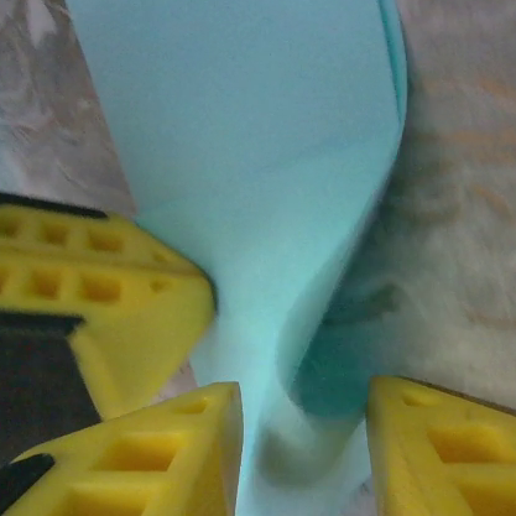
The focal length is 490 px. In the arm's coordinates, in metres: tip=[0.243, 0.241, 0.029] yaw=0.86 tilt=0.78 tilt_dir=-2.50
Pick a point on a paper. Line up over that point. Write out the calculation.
Paper: at (241, 45)
Spot straight below the gripper: (351, 370)
Error right in the image: about -0.028 m
Error up in the image: about 0.067 m
Image right, in the arm's axes = (cos(yaw), sin(yaw)) = (cos(0.86), sin(0.86)) = (0.652, 0.758)
Image up, in the arm's axes = (-sin(yaw), cos(yaw)) = (-0.758, 0.652)
Move = error right * image right + error up * image up = -0.028 * (0.652, 0.758) + 0.067 * (-0.758, 0.652) = (-0.069, 0.022) m
Goal = tip + move = (0.243, 0.241) + (-0.069, 0.022) = (0.174, 0.263) m
Length of the move = sqrt((-0.069)^2 + 0.022^2) = 0.072 m
Lined up already (within 0.02 m)? 0.072 >= 0.02, so no
